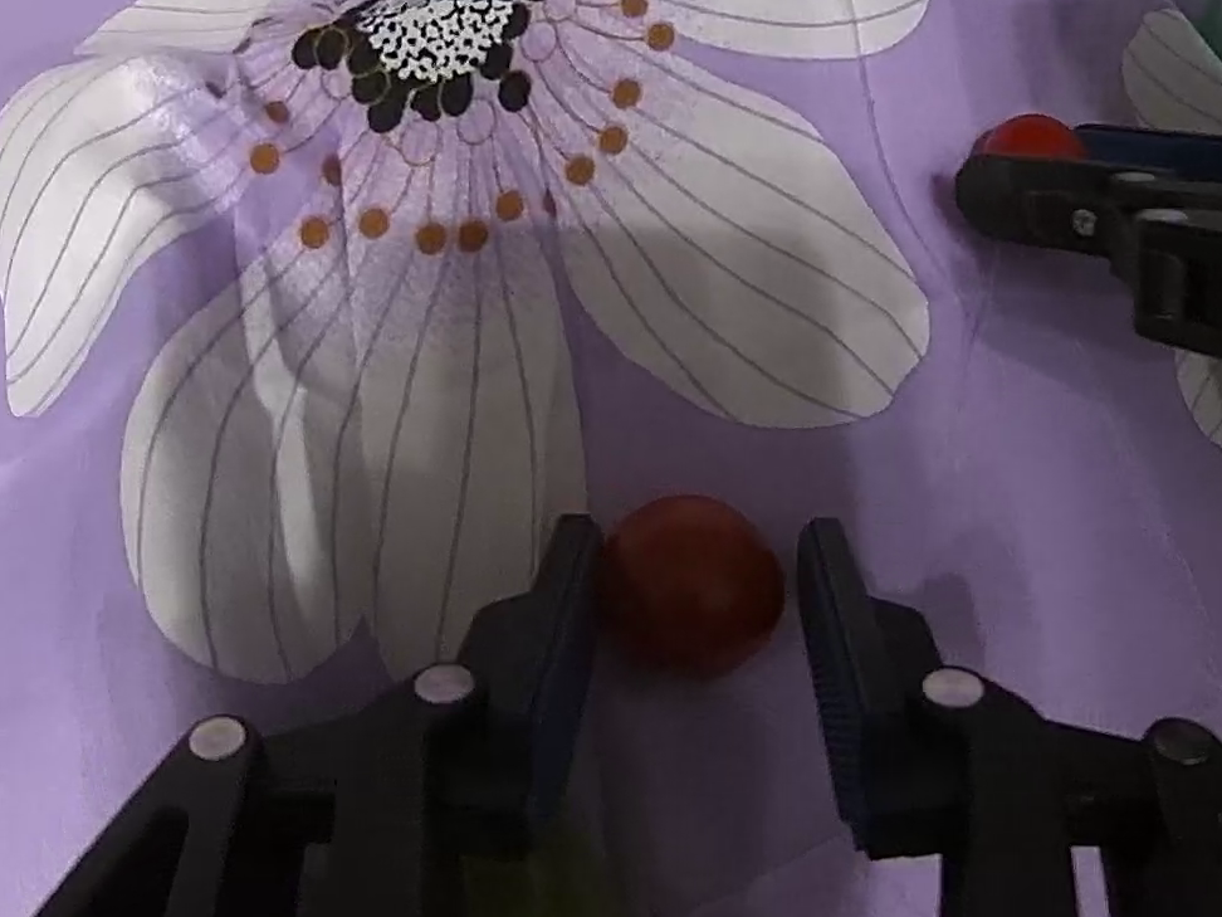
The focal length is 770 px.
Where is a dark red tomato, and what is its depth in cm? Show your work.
Location: (687, 577)
Opposite edges: (600, 564), (780, 606)
Size in pixels = √((780 - 600)² + (606 - 564)²) = 185 px
Real size ≈ 2.7 cm
Depth = focal length · real size / size in pixels = 770 · 2.7 / 185 = 11.2 cm
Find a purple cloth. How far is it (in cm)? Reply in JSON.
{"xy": [135, 390], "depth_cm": 9.2}
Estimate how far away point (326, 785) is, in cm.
6.0
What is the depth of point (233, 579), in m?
0.089
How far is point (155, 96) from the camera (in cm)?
11.0
